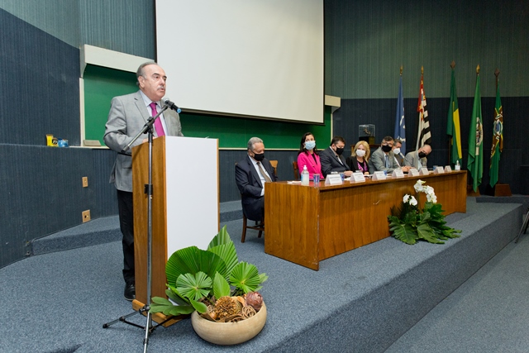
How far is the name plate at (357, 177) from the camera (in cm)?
290.6
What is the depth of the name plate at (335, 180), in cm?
260.4
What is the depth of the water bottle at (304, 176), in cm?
269.5
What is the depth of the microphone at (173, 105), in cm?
145.2
